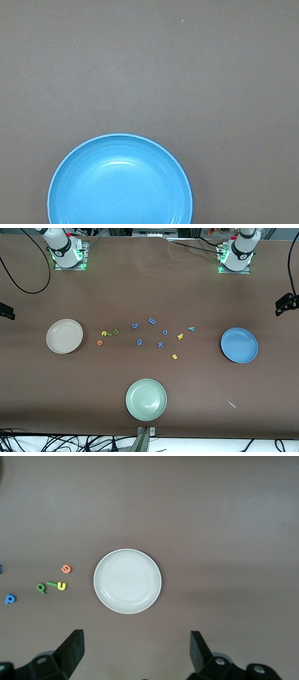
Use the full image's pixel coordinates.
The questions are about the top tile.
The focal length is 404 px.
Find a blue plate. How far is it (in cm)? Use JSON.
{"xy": [120, 203], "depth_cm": 56.4}
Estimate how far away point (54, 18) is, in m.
0.554
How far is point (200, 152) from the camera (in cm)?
56.5
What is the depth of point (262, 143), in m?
0.562
